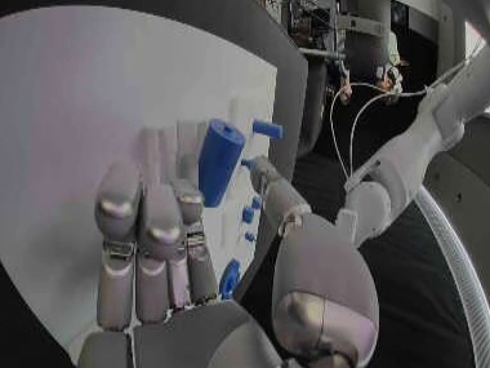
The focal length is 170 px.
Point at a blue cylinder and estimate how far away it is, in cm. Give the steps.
Location: (222, 162)
Edge pixels: (199, 159), (233, 169)
Apparent size = sqrt((233 - 199)**2 + (169 - 159)**2) = 35 px
Physical size ~ 3.1 cm
Distance from the camera = focal length * physical size / apparent size = 170 * 3.1 / 35 = 15.1 cm
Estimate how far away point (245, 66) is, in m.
0.193
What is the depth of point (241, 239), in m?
0.343
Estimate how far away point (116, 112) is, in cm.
9.3
